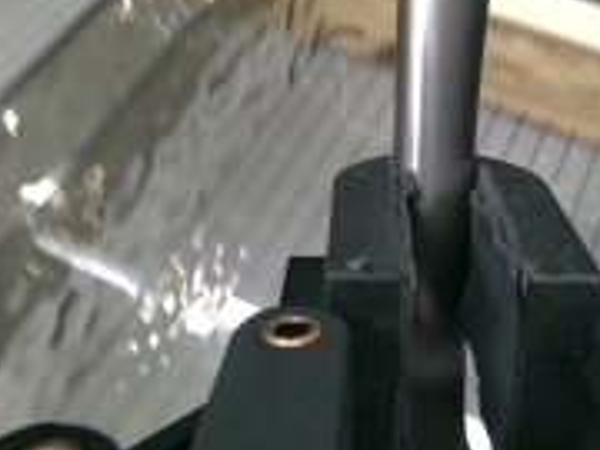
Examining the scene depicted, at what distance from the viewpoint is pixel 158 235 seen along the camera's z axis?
0.242m

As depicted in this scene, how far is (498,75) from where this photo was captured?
0.273 metres

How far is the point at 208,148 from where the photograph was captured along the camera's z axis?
9.82 inches

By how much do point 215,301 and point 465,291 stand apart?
16.1 cm

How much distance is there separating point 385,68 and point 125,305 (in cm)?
13.8

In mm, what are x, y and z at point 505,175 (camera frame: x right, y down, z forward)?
(27, -7, 93)

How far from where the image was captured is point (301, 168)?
270mm

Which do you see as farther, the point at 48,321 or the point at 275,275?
the point at 275,275

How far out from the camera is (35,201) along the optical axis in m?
0.230

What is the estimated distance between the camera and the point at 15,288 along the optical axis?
18.9 centimetres

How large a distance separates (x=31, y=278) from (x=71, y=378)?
49 millimetres

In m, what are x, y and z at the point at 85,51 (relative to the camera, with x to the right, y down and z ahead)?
(-0.064, -0.052, 0.219)

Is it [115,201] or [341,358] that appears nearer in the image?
[341,358]

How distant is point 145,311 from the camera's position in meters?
0.244

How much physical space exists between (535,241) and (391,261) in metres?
0.016

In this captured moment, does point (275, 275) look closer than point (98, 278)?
No

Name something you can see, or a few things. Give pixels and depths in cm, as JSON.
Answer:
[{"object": "handle", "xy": [451, 15], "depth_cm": 8.0}]

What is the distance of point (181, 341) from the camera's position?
0.787ft
